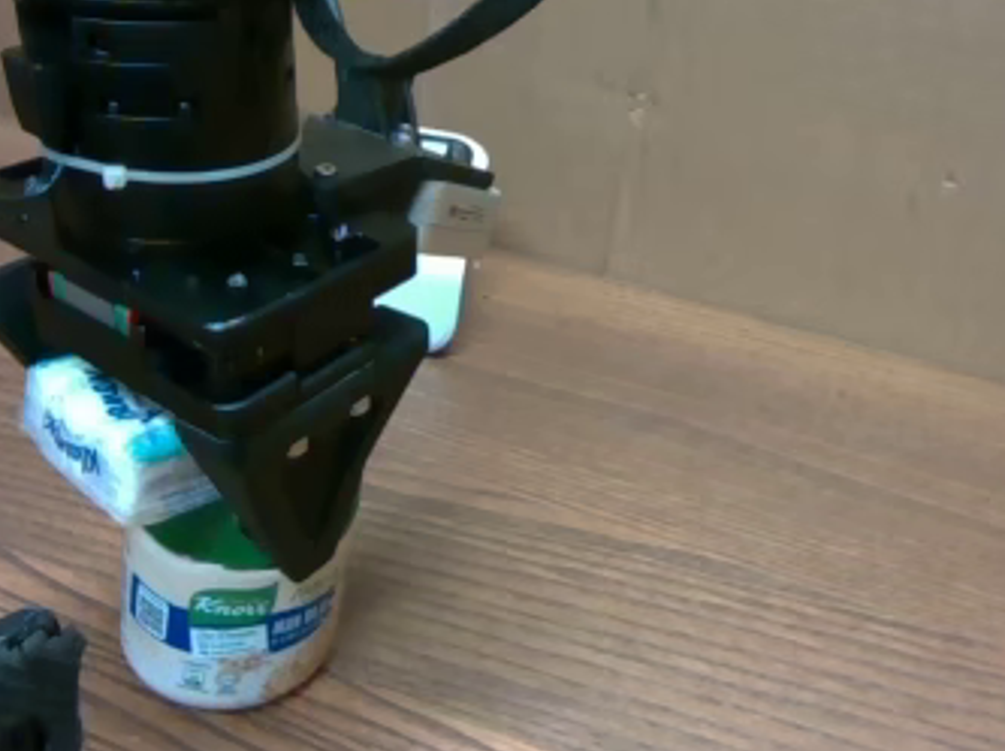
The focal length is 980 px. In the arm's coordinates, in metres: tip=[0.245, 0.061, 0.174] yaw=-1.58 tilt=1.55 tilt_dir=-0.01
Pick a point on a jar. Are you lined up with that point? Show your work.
Jar: at (230, 619)
Spot straight below the gripper: below the image
Offset right in the image ~ -0.080 m
Offset up in the image ~ 0.135 m
Image right, in the arm's axes = (cos(yaw), sin(yaw)) = (cos(-1.58), sin(-1.58)) = (-0.009, -1.000)
Image up, in the arm's axes = (-sin(yaw), cos(yaw)) = (1.000, -0.009)
Move = offset right * image right + offset up * image up = -0.080 * (-0.009, -1.000) + 0.135 * (1.000, -0.009) = (0.136, 0.079) m
New position = tip + move = (0.245, 0.061) + (0.136, 0.079) = (0.381, 0.140) m
Distance to move = sqrt(0.136**2 + 0.079**2) = 0.157 m
Lined up (within 0.02 m)? 0.157 >= 0.02, so no
